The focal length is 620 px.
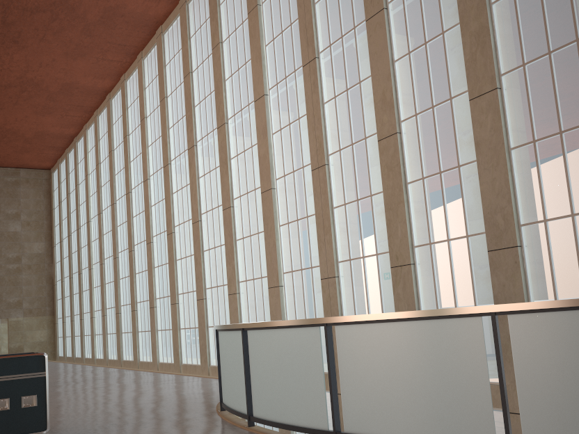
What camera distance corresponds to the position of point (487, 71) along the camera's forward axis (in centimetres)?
1398

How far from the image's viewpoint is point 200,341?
27.2 m

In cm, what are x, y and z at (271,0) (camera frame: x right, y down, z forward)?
(-68, -784, 2259)

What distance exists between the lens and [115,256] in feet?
127

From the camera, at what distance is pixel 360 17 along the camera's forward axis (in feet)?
59.6

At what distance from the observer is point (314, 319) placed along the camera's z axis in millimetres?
8724

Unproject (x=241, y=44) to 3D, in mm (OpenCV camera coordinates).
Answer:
(-1925, -6839, 24604)

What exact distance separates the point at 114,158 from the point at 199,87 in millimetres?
13756

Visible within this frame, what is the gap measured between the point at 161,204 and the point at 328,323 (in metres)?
24.8

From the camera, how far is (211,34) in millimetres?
26697

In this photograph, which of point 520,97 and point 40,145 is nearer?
point 520,97

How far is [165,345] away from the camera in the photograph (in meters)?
31.3

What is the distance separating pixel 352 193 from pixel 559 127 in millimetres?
6810

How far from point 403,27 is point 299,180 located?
625 centimetres

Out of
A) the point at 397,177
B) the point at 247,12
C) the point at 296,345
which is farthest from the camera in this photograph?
the point at 247,12

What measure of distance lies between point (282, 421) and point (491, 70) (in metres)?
9.06

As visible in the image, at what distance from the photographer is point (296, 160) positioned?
21.0 metres

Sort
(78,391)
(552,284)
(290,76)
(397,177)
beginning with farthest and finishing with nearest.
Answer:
1. (290,76)
2. (78,391)
3. (397,177)
4. (552,284)

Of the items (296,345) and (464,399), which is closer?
(464,399)

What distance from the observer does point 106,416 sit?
1306 centimetres

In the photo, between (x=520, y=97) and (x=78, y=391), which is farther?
(x=78, y=391)

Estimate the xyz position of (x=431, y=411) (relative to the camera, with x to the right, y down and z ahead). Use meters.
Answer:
(1.71, 2.34, 7.39)

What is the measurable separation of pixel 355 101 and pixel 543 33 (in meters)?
6.25
